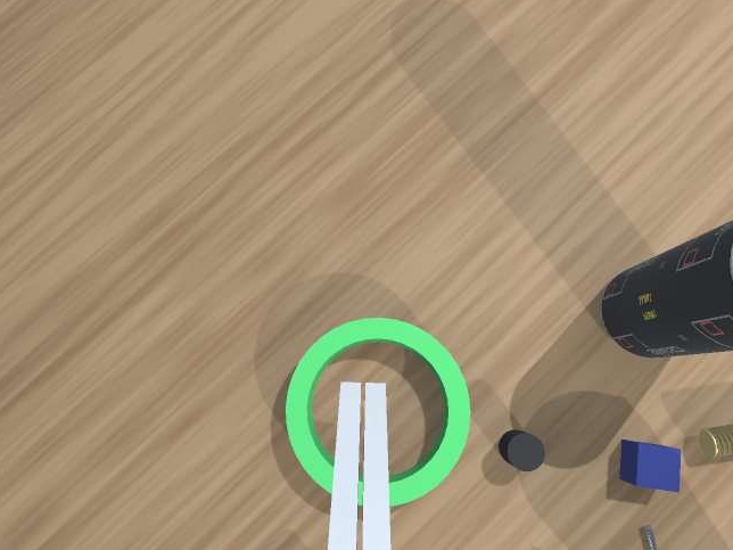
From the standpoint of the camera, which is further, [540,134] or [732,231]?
[540,134]

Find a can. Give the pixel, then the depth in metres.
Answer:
(696, 294), 0.232 metres

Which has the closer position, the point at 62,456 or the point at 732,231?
the point at 732,231

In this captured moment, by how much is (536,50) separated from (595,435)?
240mm

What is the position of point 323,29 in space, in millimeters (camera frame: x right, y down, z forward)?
(-28, -162, 375)

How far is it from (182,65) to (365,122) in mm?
128

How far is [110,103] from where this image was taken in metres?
0.370

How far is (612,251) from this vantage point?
34.2 centimetres

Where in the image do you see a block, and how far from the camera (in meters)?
[650,465], 0.298 meters

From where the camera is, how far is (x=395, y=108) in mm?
363

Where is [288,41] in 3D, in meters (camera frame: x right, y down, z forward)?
(-0.051, -0.153, 0.374)

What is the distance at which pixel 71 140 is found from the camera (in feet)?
1.199

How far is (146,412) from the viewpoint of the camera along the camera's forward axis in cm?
33.2

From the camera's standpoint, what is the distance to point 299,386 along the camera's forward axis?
309 millimetres

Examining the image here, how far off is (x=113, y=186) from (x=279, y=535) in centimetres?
23.5

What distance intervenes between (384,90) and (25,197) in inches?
9.38

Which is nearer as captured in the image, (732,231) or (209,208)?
(732,231)

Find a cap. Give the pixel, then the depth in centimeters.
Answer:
(521, 450), 30.0 centimeters

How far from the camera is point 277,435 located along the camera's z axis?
327 mm

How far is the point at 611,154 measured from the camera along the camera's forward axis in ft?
1.159
